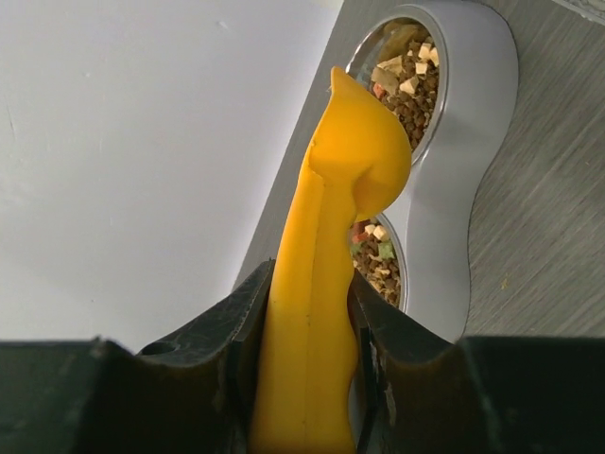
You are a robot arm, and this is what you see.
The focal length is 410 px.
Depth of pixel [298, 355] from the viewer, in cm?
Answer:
Roughly 9.5 cm from the viewpoint.
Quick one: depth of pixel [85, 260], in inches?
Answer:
25.5 in or so.
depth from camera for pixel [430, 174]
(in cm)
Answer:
Approximately 28.4 cm.
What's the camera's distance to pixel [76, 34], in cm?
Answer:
Close to 42.8 cm.
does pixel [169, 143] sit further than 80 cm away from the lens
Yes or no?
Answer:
No
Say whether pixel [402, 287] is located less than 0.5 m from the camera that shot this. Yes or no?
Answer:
Yes
